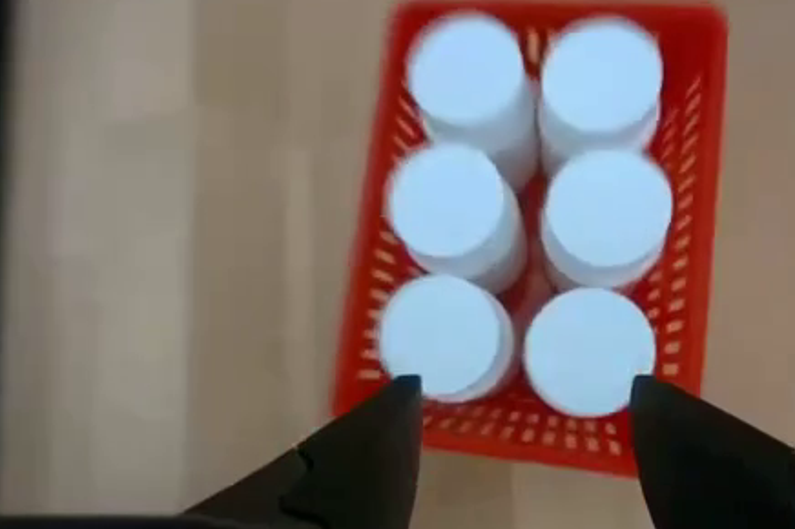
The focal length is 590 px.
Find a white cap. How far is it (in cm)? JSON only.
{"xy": [589, 349], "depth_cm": 16.4}
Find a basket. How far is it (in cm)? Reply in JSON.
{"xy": [500, 427], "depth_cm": 18.9}
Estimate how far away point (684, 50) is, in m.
0.19
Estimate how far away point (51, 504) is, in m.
0.26
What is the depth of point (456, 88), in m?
0.18
